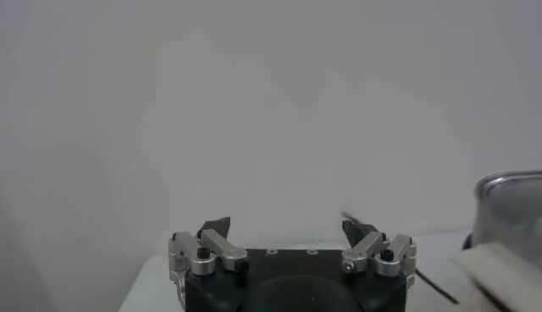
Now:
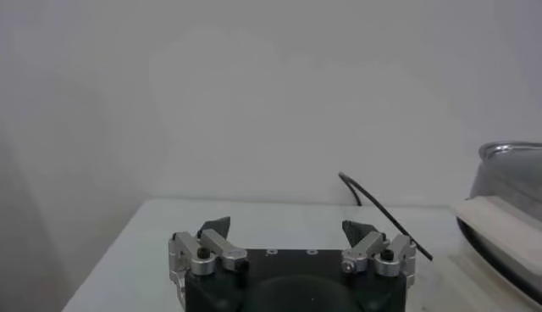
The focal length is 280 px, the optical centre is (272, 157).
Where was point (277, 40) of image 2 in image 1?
[266, 89]
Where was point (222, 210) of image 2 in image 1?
hidden
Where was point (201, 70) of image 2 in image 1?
[195, 124]
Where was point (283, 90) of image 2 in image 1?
[276, 135]
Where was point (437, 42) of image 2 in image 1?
[419, 76]
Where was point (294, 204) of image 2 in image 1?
[298, 245]
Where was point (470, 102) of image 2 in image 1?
[458, 127]
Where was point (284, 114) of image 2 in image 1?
[280, 158]
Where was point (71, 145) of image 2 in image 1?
[70, 208]
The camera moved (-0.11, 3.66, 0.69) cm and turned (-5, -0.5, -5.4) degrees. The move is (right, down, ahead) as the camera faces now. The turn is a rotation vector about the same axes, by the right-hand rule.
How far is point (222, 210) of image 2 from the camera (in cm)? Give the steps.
In image 1: hidden, so can't triangulate
Estimated depth ≈ 53.8 cm
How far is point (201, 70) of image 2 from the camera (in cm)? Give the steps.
In image 1: (195, 124)
Lens distortion: small
With the camera's turn undone = (195, 124) rotated by (5, 0.5, 5.4) degrees = (201, 92)
Disparity in y = 92 − 70 = 22 px
Pixels from centre = 92 − 157 = -65 px
Depth = (focal length × move down − pixels from centre × move ahead) ÷ disparity = (280 × 3.66 − (-65) × 0.69) ÷ 22 = (1024.8 − (-44.85)) ÷ 22 = 1069.65 ÷ 22 = 48.6 cm
